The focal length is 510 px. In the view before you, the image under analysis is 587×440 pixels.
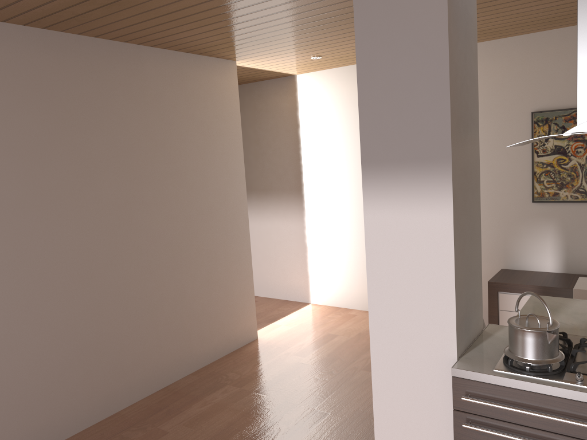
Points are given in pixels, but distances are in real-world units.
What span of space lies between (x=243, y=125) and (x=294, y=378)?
3396 millimetres

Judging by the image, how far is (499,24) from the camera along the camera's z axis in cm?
397

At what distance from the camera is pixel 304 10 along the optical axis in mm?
3230

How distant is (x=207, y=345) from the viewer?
451 centimetres

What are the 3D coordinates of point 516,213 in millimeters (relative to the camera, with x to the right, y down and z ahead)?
(2052, -55, 4671)

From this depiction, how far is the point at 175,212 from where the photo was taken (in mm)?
4182

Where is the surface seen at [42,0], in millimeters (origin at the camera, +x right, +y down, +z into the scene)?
(-1334, -1169, 2704)

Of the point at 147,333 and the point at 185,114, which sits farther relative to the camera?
the point at 185,114

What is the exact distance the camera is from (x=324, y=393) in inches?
151

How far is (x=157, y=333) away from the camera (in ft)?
13.3

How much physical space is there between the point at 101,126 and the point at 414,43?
7.96 ft

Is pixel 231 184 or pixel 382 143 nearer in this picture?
pixel 382 143

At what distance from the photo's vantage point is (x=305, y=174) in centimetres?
594

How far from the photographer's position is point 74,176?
3.44m

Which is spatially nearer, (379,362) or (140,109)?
(379,362)

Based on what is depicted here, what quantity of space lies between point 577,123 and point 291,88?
436 cm

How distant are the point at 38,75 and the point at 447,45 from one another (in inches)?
101

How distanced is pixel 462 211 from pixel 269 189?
14.0 feet

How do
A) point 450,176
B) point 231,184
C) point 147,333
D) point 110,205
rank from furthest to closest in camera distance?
point 231,184, point 147,333, point 110,205, point 450,176

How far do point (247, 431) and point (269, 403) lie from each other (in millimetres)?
388

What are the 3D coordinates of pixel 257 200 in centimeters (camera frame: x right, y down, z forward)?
(-46, -25, 641)

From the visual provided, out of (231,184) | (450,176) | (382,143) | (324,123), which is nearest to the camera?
(450,176)

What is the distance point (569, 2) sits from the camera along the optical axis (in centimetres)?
347
